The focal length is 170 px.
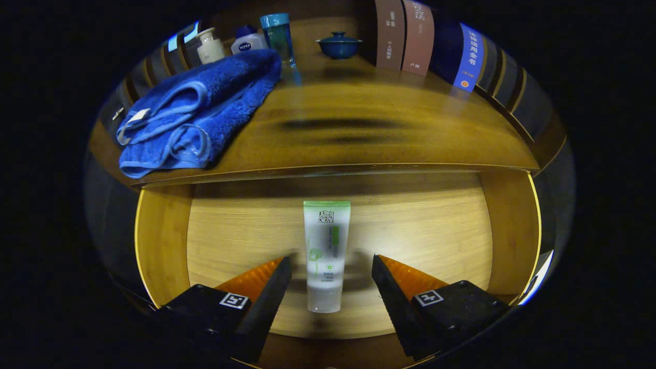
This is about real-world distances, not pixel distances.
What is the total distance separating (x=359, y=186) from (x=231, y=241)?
192mm

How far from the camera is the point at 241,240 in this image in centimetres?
19.0

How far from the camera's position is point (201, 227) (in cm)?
19.9

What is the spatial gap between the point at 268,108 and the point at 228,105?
0.04 meters

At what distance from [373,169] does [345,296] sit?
0.545 feet

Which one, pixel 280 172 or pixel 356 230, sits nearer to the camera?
pixel 280 172

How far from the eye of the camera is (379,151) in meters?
0.10

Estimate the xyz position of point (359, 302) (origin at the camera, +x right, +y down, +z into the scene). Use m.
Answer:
(0.036, 0.156, 0.147)

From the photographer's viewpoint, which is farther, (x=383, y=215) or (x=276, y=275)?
(x=383, y=215)

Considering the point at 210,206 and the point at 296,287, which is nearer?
the point at 296,287

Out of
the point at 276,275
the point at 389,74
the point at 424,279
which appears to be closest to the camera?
the point at 424,279

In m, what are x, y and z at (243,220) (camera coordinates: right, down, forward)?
(-0.114, 0.054, 0.204)

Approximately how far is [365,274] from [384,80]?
0.25m

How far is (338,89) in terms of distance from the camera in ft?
0.46

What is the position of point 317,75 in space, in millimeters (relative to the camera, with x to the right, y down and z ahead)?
(-13, -149, 162)

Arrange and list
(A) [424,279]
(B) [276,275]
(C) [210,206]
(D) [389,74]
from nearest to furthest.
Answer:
(A) [424,279]
(B) [276,275]
(D) [389,74]
(C) [210,206]

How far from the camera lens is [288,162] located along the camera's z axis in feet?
0.32

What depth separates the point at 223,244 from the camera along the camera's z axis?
18.7 centimetres

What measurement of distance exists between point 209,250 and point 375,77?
0.34m

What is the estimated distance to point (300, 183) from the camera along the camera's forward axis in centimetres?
22.4

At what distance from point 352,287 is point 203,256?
0.22 metres

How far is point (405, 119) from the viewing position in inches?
4.41

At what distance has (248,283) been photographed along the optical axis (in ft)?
0.28
